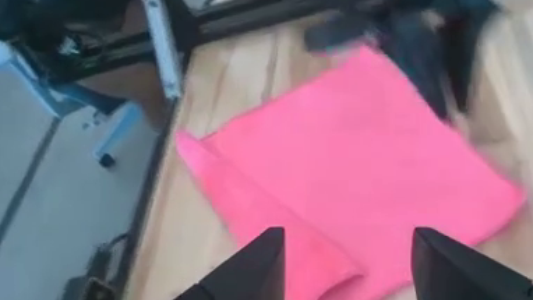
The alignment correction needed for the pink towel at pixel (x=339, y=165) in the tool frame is 0.02 m right and 0.11 m down.
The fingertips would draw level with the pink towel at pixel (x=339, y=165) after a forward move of 0.35 m.
